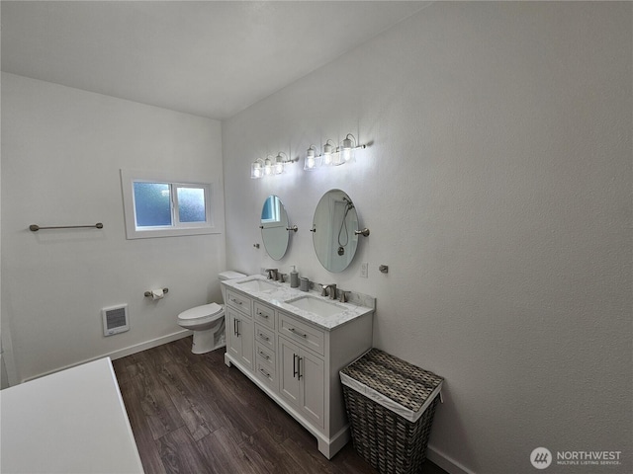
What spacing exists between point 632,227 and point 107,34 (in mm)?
2975

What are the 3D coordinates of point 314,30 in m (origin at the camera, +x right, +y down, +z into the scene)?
(-0.02, -1.35, 1.65)

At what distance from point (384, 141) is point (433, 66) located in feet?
1.54

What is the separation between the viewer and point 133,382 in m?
2.31

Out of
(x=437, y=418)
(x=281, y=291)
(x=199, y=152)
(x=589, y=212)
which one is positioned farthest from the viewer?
(x=199, y=152)

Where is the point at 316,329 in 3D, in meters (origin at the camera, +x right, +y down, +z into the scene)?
(0.00, 0.59, 1.61)

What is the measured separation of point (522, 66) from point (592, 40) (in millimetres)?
220

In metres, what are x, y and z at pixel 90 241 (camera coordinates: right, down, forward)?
(-2.22, 0.04, 2.48)

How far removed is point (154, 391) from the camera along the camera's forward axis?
2199mm

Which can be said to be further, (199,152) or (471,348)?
(199,152)

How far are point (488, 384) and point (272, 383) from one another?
1.48 metres

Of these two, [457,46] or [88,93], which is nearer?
[457,46]

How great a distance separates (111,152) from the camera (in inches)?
99.9

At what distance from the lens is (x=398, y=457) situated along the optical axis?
4.53ft

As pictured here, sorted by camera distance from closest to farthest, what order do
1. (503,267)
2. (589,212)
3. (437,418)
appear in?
(589,212) → (503,267) → (437,418)

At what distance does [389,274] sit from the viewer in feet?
5.68

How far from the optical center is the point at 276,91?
8.14ft

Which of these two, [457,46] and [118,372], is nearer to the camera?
[457,46]

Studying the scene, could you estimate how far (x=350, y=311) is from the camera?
1.79 m

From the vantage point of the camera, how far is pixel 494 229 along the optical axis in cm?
129

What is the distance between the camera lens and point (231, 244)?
3.36 meters

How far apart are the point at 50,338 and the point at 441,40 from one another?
3.86 metres

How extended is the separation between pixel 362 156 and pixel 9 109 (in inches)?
113
